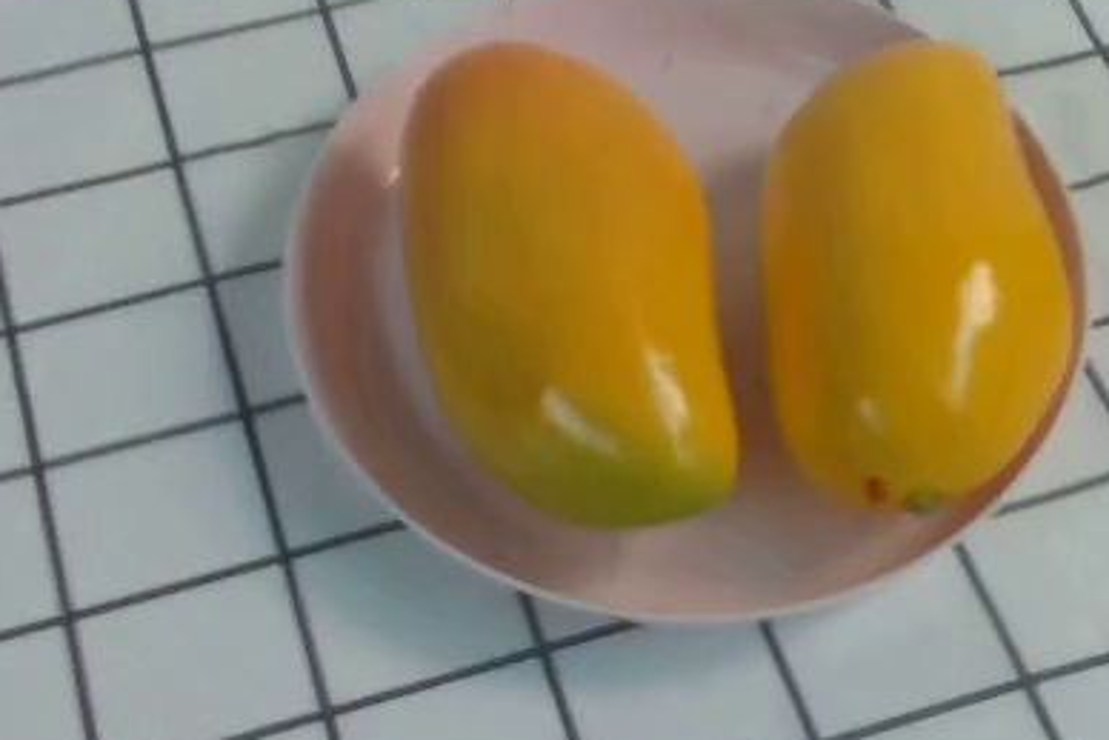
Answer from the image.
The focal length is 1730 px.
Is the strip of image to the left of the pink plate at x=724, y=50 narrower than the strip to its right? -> no
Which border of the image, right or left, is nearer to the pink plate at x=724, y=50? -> right
